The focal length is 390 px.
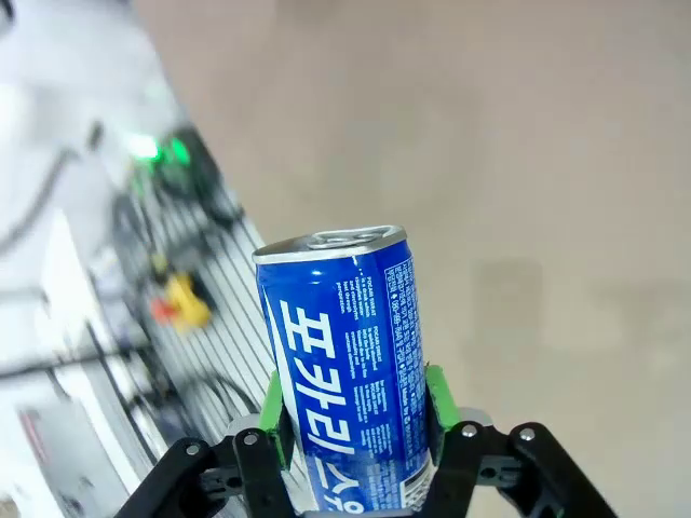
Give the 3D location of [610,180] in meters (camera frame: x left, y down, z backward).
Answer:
(-0.192, -0.062, -0.240)

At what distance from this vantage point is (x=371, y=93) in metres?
0.333

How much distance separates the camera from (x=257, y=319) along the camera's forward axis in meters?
0.625

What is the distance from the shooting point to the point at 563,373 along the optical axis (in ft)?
0.888

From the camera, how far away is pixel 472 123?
0.291 m

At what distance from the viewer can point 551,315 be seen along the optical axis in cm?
27.4

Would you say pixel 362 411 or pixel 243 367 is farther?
pixel 243 367

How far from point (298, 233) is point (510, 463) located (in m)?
0.322

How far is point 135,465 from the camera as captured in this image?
72.7 centimetres

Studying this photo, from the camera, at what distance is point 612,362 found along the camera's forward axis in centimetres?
24.9

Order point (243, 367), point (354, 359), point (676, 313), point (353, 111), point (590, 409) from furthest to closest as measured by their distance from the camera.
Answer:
point (243, 367)
point (353, 111)
point (590, 409)
point (676, 313)
point (354, 359)

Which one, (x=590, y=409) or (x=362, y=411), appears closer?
(x=362, y=411)

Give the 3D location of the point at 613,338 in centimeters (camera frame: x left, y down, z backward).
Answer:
(-20.0, 5.3, -24.8)

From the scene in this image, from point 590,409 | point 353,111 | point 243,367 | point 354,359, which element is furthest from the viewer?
point 243,367

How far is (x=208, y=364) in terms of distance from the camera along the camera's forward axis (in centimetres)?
70.0

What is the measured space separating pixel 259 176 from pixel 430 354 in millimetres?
250

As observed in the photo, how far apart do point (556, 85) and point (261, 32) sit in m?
0.317

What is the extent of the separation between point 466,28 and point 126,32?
1255mm

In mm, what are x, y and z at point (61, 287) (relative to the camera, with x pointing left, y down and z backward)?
(692, 51, -800)

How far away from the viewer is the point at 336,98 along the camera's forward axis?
352 mm

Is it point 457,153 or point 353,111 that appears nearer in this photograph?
point 457,153

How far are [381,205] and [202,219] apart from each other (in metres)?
0.411

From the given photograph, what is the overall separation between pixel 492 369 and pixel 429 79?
0.245m
